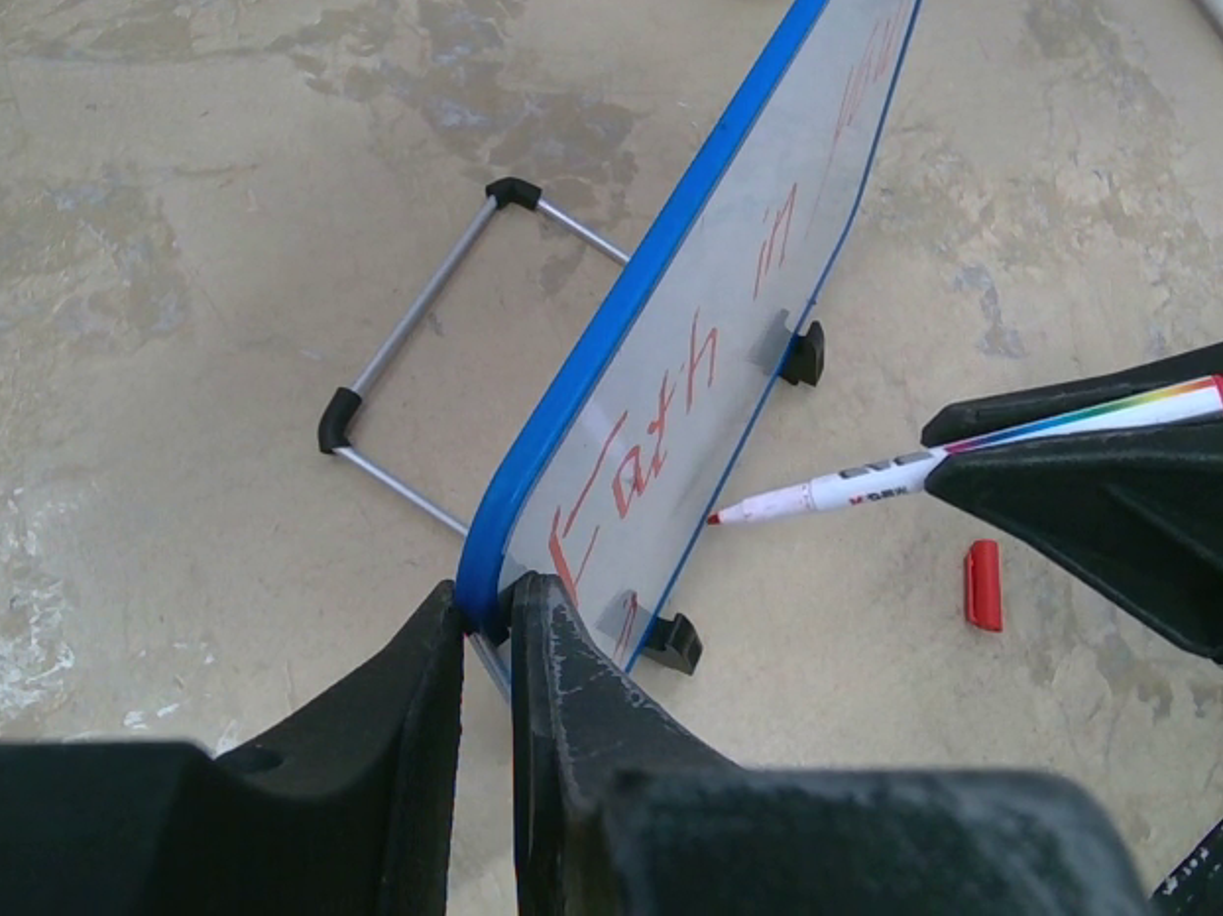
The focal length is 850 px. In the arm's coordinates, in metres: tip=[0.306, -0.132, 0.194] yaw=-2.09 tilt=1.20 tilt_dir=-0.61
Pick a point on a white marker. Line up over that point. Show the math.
White marker: pixel (1204, 400)
Spot straight below the gripper: (405, 679)
Gap right in the picture ~ 0.148 m
Gap up in the picture ~ 0.045 m
Picture right, in the arm's axes = (cos(yaw), sin(yaw)) = (cos(-2.09), sin(-2.09)) = (-0.496, -0.868)
Picture up, in the arm's axes = (-sin(yaw), cos(yaw)) = (0.868, -0.496)
Move = gap right * picture right + gap up * picture up = 0.148 * (-0.496, -0.868) + 0.045 * (0.868, -0.496) = (-0.034, -0.151) m
New position = tip + move = (0.306, -0.132) + (-0.034, -0.151) = (0.272, -0.283) m
Distance to move = sqrt((-0.034)**2 + (-0.151)**2) = 0.155 m
Lined up before the move (within 0.02 m)? 0.155 >= 0.02, so no
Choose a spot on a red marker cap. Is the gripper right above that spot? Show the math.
Red marker cap: pixel (984, 592)
Spot straight below the gripper: (405, 679)
Gap right in the picture ~ 0.259 m
Gap up in the picture ~ 0.044 m
Picture right, in the arm's axes = (cos(yaw), sin(yaw)) = (cos(-2.09), sin(-2.09)) = (-0.496, -0.868)
Picture up, in the arm's axes = (-sin(yaw), cos(yaw)) = (0.868, -0.496)
Move = gap right * picture right + gap up * picture up = 0.259 * (-0.496, -0.868) + 0.044 * (0.868, -0.496) = (-0.090, -0.247) m
New position = tip + move = (0.306, -0.132) + (-0.090, -0.247) = (0.216, -0.379) m
Distance to move = sqrt((-0.090)**2 + (-0.247)**2) = 0.263 m
Lined up (within 0.02 m)? 0.263 >= 0.02, so no
